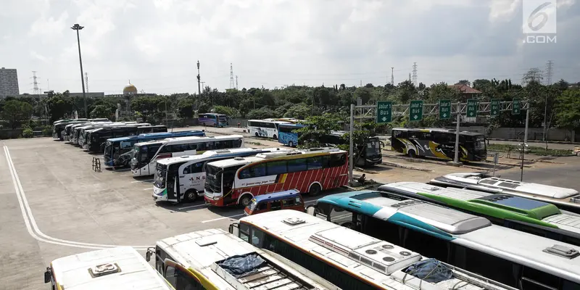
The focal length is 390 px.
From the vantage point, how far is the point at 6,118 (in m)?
58.8

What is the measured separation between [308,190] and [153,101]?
6660 cm

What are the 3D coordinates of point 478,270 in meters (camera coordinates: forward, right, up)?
(7.95, 3.85, -2.56)

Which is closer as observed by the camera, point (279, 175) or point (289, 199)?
point (289, 199)

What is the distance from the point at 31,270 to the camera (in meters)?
11.8

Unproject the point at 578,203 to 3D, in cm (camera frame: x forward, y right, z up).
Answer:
(1116, 826, -167)

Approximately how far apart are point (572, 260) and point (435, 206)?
11.4 ft

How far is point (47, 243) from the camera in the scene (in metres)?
13.9

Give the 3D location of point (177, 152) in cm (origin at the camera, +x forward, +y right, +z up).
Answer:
(2588, -747, -50)

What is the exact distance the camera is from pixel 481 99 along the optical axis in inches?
2355

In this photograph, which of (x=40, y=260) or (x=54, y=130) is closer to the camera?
(x=40, y=260)

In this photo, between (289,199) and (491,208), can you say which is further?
(289,199)

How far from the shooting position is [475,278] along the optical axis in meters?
6.64

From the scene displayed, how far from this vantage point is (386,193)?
12.7 m

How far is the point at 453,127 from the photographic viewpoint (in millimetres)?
52812

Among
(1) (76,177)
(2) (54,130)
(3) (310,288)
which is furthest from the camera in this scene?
(2) (54,130)

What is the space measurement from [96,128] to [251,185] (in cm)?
2689

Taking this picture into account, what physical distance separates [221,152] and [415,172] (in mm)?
13835

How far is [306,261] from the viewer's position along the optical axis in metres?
8.23

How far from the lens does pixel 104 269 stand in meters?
6.74

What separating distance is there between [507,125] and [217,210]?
155 feet

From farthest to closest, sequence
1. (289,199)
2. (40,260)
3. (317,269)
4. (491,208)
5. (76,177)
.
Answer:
(76,177) → (289,199) → (40,260) → (491,208) → (317,269)

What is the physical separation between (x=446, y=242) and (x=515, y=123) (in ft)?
166
